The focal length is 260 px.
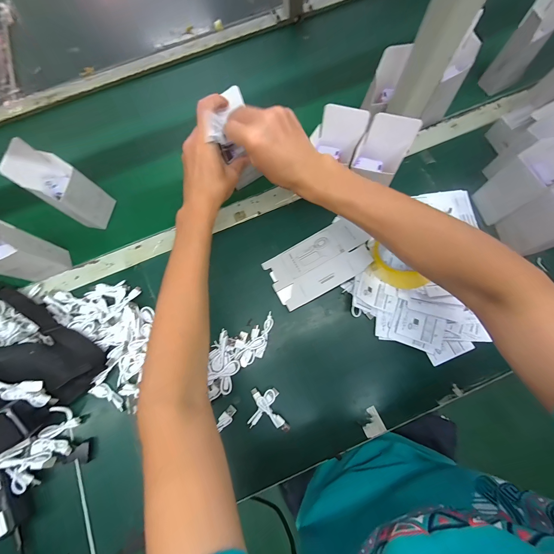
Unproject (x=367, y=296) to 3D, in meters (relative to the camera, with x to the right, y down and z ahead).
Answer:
(0.144, 0.031, 0.410)

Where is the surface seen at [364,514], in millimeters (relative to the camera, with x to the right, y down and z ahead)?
(144, 391, 425)

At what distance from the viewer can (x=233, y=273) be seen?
0.452 meters

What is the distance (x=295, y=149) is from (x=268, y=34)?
57.1 cm

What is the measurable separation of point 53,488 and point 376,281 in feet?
1.864

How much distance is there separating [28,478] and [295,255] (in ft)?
1.632

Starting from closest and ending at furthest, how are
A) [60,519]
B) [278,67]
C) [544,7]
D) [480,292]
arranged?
1. [480,292]
2. [60,519]
3. [544,7]
4. [278,67]

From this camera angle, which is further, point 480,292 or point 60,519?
point 60,519

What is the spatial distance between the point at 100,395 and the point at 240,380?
0.215 metres

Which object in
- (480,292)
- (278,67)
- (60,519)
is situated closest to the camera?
(480,292)

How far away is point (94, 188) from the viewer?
1.462 ft

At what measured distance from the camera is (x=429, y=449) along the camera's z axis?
1.519 feet

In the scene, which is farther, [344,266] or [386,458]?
[386,458]

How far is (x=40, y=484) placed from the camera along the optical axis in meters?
0.365

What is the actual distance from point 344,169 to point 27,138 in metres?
0.852

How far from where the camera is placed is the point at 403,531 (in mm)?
234

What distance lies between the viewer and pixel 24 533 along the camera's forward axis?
1.146 ft

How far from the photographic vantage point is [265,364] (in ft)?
1.343

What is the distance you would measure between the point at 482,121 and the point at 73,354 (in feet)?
2.656

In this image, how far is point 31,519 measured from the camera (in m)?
0.356

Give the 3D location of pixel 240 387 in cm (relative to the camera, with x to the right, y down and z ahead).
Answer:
(-5.6, 17.1, 39.7)

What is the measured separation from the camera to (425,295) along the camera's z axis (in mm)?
393

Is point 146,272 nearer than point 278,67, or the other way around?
point 146,272
